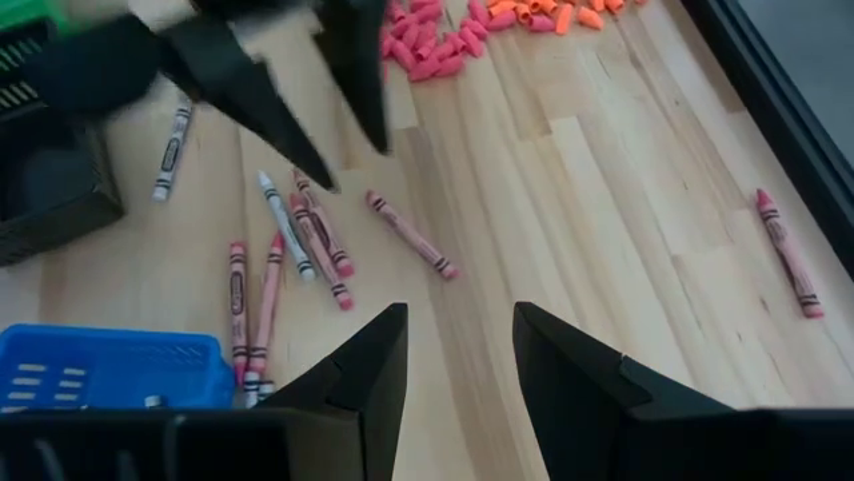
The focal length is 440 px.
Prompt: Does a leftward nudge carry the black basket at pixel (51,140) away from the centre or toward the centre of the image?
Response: Away from the centre

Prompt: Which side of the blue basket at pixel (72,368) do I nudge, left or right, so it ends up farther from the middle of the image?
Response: Right

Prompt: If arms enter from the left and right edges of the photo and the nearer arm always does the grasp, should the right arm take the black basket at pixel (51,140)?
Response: No

